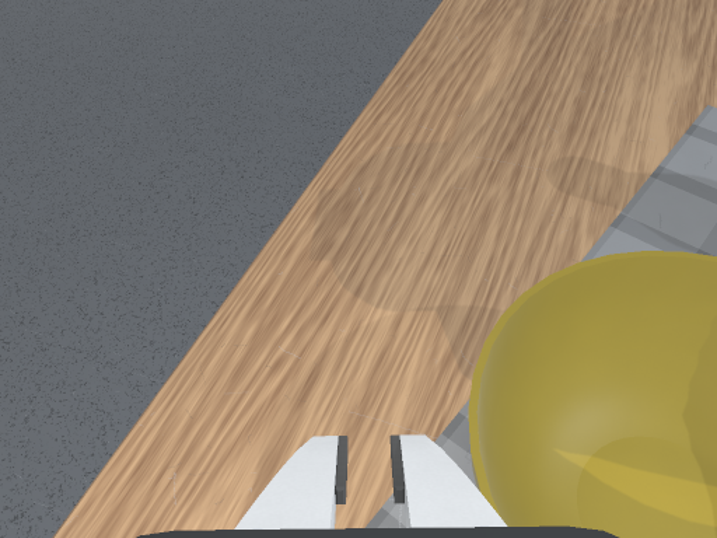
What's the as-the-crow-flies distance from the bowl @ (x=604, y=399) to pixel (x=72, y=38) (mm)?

Around 2562 millimeters.

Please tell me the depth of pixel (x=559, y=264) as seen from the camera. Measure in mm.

It's 347 millimeters away.

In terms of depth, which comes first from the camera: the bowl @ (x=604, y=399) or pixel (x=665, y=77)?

The bowl @ (x=604, y=399), by the look of it.

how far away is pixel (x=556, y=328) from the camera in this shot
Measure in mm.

The depth is 266 millimeters.

